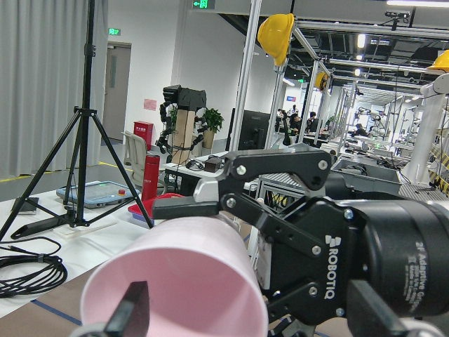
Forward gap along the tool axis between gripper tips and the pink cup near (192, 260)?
Close to 3.3 centimeters.

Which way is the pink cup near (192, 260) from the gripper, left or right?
For the pink cup near (192, 260), it's left.

